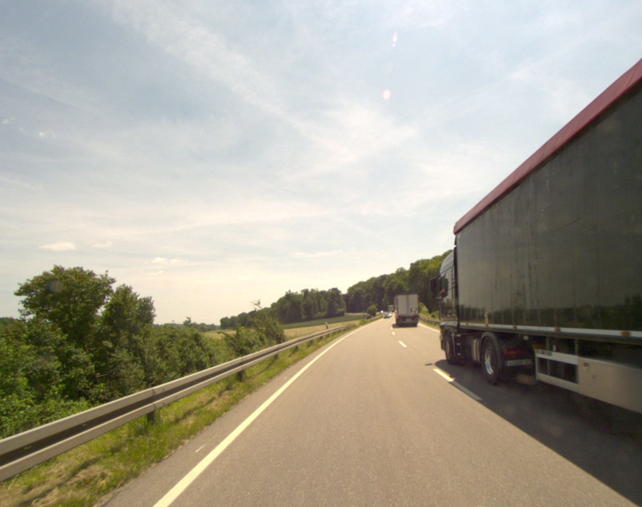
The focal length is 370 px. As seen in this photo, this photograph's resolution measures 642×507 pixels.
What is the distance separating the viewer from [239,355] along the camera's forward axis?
23.6 metres

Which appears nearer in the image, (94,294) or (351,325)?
(94,294)

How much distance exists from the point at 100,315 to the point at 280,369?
759cm

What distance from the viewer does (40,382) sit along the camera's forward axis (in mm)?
9222

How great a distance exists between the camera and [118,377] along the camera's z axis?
40.0 feet

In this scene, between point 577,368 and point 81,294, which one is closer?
point 577,368

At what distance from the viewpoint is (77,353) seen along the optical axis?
429 inches

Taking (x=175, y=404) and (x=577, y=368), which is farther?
(x=175, y=404)

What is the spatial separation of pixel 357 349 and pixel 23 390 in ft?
43.8

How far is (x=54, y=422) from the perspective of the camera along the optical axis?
782 cm

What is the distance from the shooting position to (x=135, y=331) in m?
14.1

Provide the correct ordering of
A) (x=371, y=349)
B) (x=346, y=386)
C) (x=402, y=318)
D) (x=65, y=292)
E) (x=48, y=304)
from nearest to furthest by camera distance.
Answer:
(x=346, y=386)
(x=48, y=304)
(x=65, y=292)
(x=371, y=349)
(x=402, y=318)

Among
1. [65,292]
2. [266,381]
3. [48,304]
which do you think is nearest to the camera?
[266,381]

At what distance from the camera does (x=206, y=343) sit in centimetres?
1794

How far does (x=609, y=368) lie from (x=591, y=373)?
394 millimetres

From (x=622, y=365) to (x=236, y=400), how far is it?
6793mm

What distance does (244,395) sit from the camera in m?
7.84

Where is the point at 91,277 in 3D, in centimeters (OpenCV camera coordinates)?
(-710, 83, 1251)

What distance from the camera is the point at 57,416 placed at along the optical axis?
8502 mm

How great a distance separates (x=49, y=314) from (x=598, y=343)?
14.0 metres

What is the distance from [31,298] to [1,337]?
1.51 metres

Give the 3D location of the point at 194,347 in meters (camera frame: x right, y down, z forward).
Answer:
(-5.42, 4.11, 16.34)

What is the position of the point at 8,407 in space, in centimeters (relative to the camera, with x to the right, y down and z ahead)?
(-603, 301, 744)
